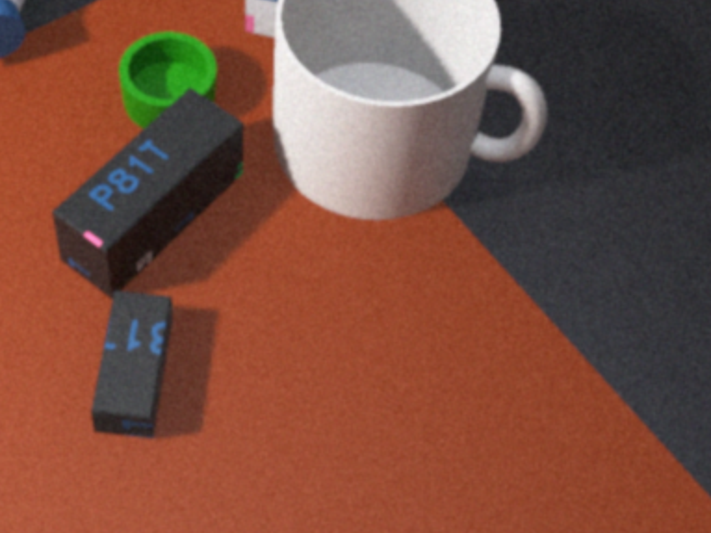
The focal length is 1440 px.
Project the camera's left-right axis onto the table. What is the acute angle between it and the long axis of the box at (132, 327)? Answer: about 86 degrees
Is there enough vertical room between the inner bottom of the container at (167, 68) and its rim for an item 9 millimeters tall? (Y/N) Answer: Y
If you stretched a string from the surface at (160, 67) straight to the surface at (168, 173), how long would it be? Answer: about 93 millimeters
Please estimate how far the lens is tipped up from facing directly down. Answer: about 33 degrees
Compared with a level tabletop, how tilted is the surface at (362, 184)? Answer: about 89 degrees
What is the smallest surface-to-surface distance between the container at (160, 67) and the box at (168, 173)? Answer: about 5 millimeters
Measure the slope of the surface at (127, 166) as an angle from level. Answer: about 0 degrees
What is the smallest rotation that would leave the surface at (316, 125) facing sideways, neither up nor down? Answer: about 1 degree
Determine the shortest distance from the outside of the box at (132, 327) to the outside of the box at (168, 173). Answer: about 7 millimeters
